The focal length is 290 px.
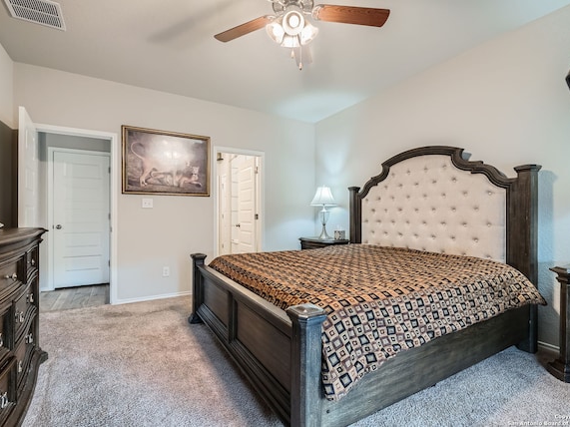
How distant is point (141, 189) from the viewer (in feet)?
11.3

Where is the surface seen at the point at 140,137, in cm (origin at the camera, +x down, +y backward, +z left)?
(-92, -345, 175)

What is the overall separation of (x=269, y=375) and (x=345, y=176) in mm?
3118

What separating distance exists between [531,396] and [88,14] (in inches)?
154

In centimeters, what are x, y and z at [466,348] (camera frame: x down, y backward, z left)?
(84, -181, -112)

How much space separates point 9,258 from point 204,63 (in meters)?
2.39

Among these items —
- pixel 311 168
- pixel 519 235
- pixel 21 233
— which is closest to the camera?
pixel 21 233

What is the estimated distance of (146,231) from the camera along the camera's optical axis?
3.51m

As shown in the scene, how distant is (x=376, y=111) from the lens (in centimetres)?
364

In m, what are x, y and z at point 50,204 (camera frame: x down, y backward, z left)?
(-0.13, -4.02, 3.31)

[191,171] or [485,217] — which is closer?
[485,217]

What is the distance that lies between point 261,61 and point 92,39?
4.87ft

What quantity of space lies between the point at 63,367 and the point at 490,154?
12.3 ft

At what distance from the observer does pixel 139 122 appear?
3.44m

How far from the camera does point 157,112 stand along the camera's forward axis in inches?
140

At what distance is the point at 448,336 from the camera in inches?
66.6

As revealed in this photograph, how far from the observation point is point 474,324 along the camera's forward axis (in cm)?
182

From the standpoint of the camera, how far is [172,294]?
3651 mm

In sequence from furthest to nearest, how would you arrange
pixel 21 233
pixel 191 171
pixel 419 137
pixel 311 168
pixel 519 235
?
pixel 311 168, pixel 191 171, pixel 419 137, pixel 519 235, pixel 21 233

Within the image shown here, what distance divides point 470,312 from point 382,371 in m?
0.72

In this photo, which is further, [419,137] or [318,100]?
[318,100]

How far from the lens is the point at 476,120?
2672 millimetres

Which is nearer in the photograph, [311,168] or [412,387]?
[412,387]
